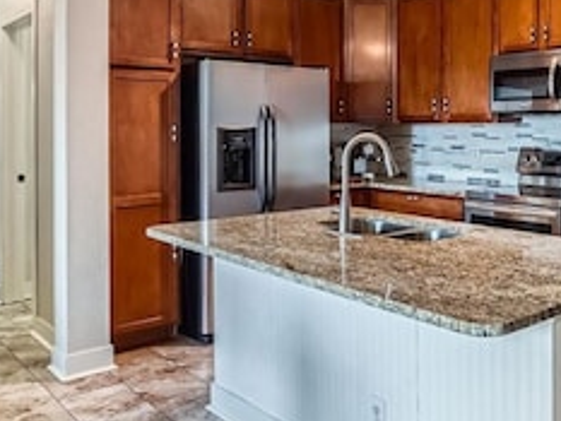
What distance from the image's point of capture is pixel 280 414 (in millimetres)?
2888

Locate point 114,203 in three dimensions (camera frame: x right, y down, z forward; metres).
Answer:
(-0.86, -0.06, 4.17)

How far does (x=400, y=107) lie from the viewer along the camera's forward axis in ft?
16.9

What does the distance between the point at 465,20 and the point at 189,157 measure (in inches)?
80.8

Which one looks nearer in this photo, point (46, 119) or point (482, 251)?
point (482, 251)

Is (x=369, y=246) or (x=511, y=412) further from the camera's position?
(x=369, y=246)

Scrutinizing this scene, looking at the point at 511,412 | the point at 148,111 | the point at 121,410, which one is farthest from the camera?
the point at 148,111

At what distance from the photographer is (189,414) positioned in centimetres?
337

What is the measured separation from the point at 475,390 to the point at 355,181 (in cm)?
343

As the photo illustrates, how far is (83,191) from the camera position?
3987mm

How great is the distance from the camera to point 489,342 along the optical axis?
1841 millimetres

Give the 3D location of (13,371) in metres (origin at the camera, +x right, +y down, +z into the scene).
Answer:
(-1.33, 0.82, 4.20)

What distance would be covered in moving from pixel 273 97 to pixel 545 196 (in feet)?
6.03

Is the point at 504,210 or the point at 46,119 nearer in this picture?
the point at 504,210

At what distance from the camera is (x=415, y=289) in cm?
175

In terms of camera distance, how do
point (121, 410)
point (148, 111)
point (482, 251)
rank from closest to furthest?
point (482, 251) < point (121, 410) < point (148, 111)

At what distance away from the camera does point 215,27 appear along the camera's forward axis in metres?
4.51

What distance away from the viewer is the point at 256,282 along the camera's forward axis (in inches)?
117

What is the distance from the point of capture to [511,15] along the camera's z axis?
13.6ft

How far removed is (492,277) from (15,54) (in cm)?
461

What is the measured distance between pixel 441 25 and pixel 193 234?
277 centimetres

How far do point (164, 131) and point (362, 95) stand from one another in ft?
5.38

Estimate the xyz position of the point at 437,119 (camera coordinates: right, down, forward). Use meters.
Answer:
(1.15, -0.67, 4.82)
